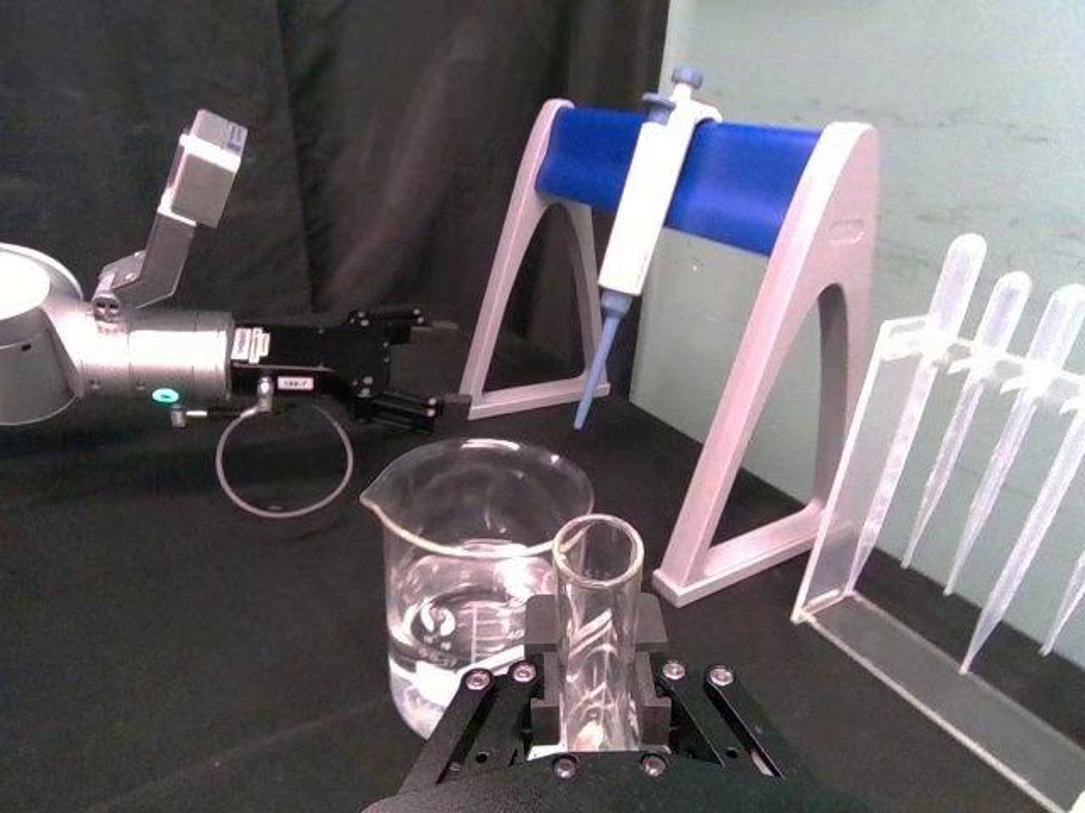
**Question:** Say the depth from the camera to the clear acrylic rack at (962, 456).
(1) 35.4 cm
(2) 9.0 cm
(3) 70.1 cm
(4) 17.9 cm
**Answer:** 3

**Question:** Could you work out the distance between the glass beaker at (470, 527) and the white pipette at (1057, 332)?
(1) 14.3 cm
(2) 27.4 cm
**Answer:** 2

